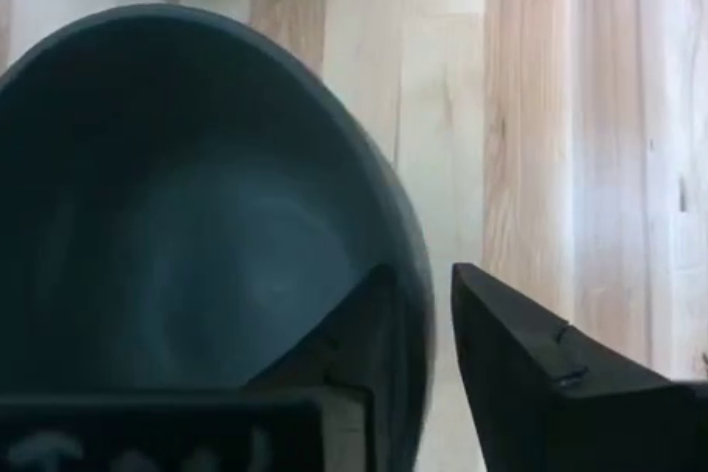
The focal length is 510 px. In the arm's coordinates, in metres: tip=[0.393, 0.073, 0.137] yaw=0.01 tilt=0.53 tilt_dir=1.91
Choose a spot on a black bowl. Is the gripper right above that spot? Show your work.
Black bowl: at (156, 255)
Where the gripper would land: (450, 272)
Gap right in the image ≈ -0.089 m
Gap up in the image ≈ 0.007 m
Image right, in the arm's axes = (cos(yaw), sin(yaw)) = (cos(0.01), sin(0.01)) = (1.000, 0.010)
Image up, in the arm's axes = (-sin(yaw), cos(yaw)) = (-0.010, 1.000)
Move = gap right × image right + gap up × image up = -0.089 × (1.000, 0.010) + 0.007 × (-0.010, 1.000) = (-0.089, 0.006) m
New position = tip + move = (0.393, 0.073) + (-0.089, 0.006) = (0.304, 0.079) m
Length of the move = √((-0.089)² + 0.006²) = 0.089 m
Lined up (within 0.02 m)? 0.089 ≥ 0.02, so no
